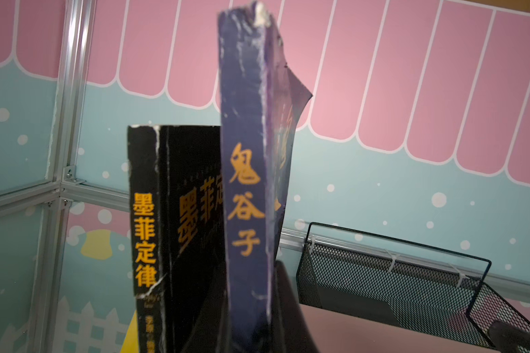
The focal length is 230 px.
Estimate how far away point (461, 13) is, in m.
0.463
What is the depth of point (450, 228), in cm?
49.6
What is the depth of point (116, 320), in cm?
53.6
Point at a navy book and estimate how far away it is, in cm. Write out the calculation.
Pixel: (263, 94)
Edge pixels: (263, 4), (271, 320)
Apparent size = √((271 − 263)² + (320 − 4)²) = 316 px
Real size ≈ 7.5 cm
Distance from the camera = focal length × real size / apparent size = 230 × 7.5 / 316 = 5.5 cm
